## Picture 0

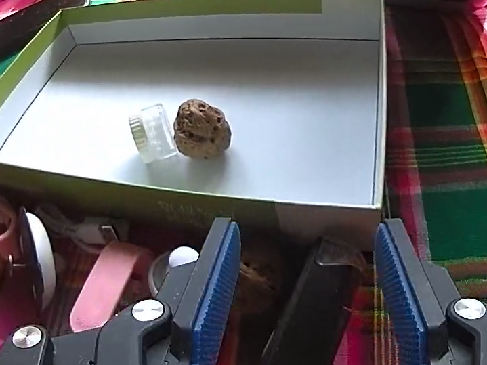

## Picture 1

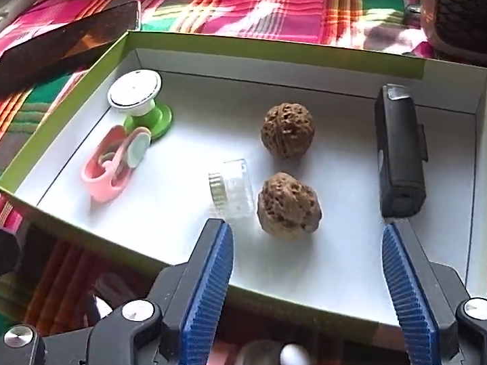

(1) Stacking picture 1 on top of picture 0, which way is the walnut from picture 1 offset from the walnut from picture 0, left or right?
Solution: right
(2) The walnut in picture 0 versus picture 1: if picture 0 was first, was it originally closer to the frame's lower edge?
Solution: no
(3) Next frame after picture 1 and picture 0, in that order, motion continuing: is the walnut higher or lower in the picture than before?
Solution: higher
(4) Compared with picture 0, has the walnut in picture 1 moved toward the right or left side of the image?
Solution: right
